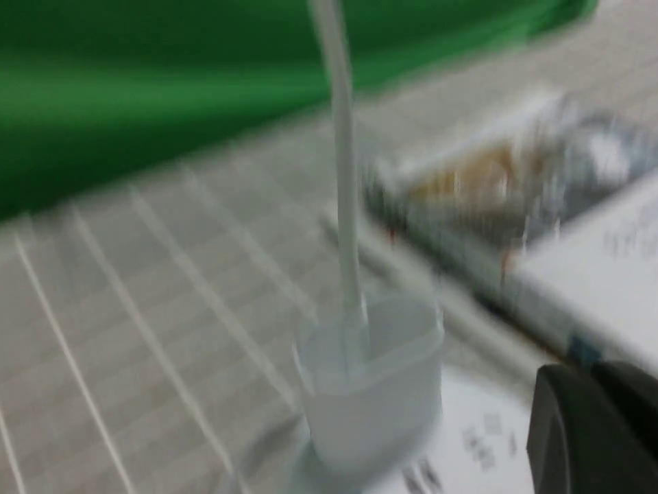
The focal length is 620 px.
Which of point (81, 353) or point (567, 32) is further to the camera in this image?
point (567, 32)

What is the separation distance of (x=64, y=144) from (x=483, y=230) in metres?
0.331

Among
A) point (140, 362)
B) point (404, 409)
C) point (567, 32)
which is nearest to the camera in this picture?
point (404, 409)

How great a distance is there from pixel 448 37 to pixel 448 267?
34.0 centimetres

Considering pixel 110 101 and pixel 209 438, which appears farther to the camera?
pixel 110 101

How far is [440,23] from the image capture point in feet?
2.146

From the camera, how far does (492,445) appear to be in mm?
309

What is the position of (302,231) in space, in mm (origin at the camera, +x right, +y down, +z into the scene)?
(-21, -13, 505)

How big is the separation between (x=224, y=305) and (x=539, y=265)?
22.1 centimetres

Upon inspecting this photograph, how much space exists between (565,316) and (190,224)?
0.322 metres

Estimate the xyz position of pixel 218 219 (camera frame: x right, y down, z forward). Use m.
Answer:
(-0.095, -0.023, 0.538)

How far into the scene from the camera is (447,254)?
43.3 centimetres

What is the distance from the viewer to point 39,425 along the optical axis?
0.392m

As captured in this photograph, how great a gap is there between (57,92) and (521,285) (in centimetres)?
36.6

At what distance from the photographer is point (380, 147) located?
584mm

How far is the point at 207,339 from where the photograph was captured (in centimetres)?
42.7

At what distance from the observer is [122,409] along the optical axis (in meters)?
0.391

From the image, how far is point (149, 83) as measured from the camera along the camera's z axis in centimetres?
51.3

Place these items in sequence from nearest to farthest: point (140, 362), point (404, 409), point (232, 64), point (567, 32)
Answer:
1. point (404, 409)
2. point (140, 362)
3. point (232, 64)
4. point (567, 32)

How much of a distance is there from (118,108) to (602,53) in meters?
0.500

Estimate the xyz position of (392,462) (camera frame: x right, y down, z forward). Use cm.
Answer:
(3.3, 11.1, 31.6)

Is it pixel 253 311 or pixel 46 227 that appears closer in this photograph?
pixel 253 311

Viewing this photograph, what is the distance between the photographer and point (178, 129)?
0.547 m
